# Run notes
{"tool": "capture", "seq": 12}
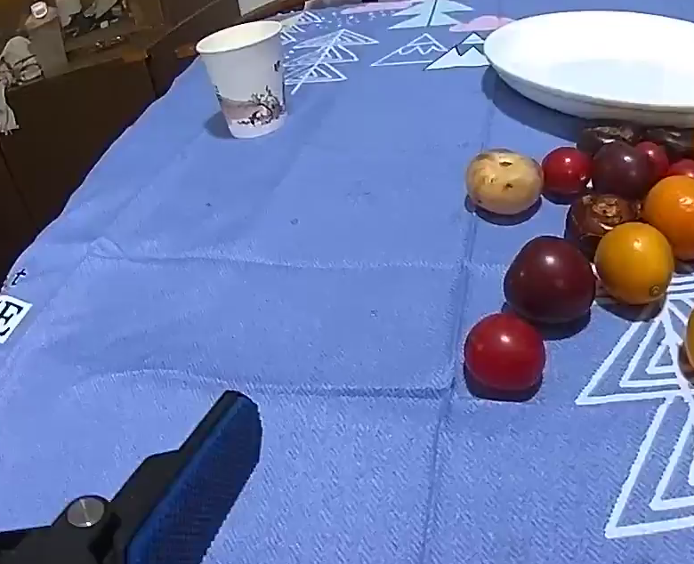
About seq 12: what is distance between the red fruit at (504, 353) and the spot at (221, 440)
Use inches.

about 5.3 inches

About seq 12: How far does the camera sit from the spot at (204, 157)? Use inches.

about 16.8 inches

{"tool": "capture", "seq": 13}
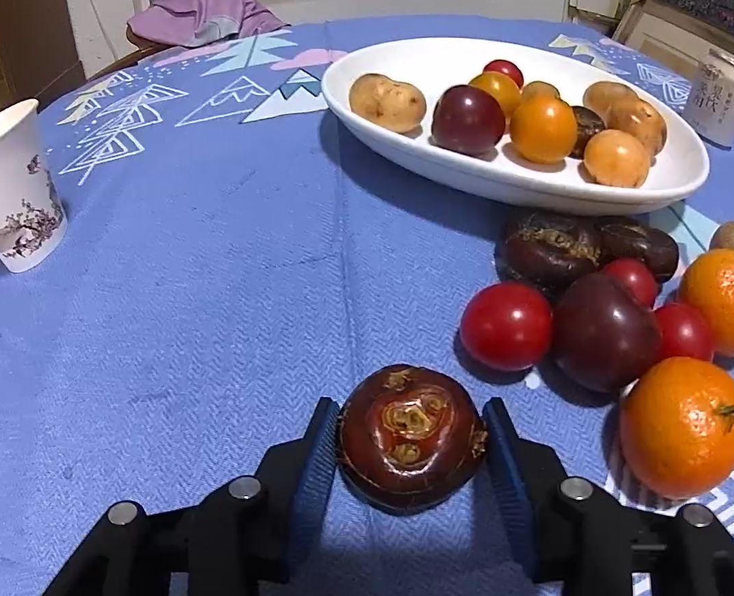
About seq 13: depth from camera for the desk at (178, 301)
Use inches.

about 6.5 inches

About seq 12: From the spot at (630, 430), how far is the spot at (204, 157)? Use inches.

about 14.4 inches

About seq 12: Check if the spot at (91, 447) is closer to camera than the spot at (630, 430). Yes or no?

no

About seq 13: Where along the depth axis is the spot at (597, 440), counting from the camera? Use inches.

about 4.7 inches

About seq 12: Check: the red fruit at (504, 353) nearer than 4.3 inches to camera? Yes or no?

no

